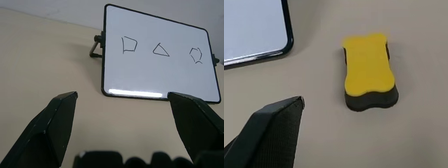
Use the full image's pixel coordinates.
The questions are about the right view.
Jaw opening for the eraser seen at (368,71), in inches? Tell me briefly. Something like 1.2 in.
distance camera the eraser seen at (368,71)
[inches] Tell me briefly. Looks like 7.4 in.
